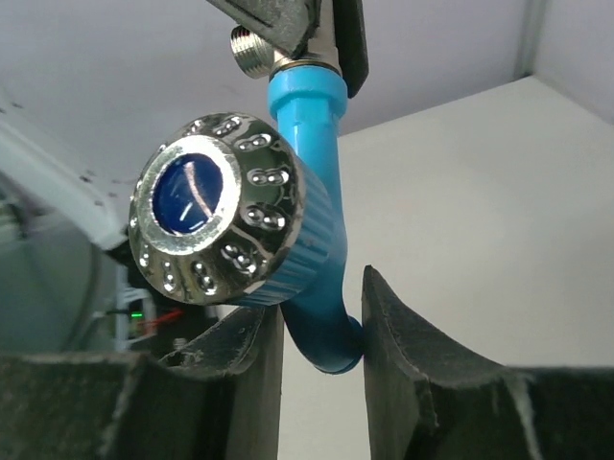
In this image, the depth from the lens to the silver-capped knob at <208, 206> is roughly 8.4 cm.
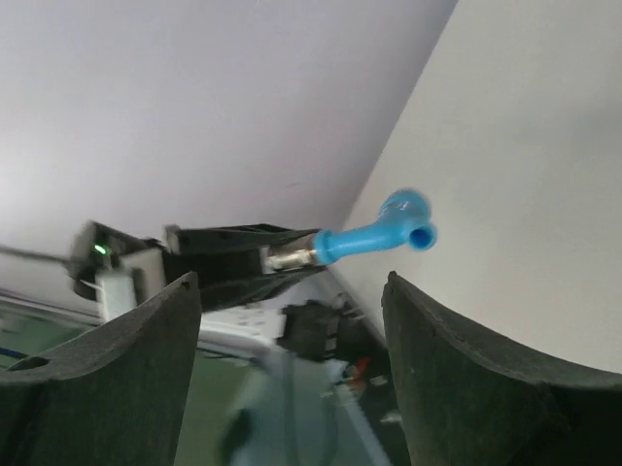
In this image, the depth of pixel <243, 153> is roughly 83.1 cm.
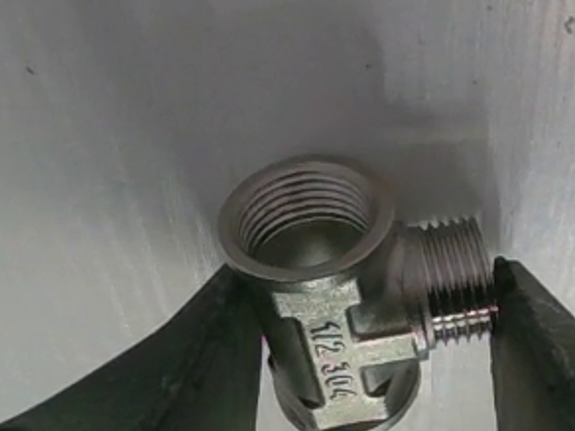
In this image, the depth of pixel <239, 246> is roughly 13.2 cm.
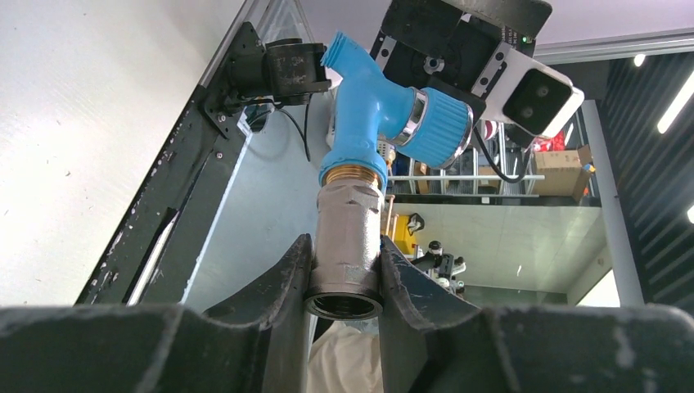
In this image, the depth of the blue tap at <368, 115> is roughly 15.8 cm.
